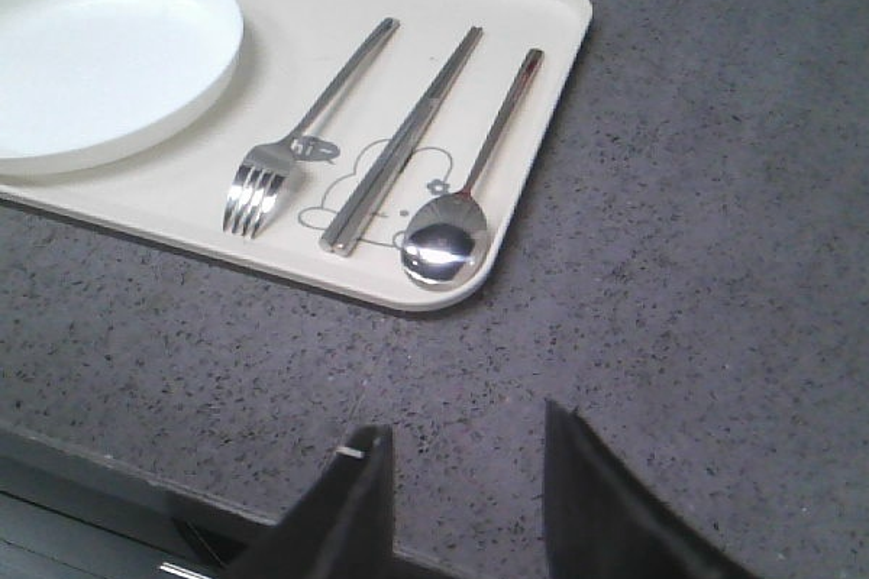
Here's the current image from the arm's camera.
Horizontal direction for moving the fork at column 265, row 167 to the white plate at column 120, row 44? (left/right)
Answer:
Left
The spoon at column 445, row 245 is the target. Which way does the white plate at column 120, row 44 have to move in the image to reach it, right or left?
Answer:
Right
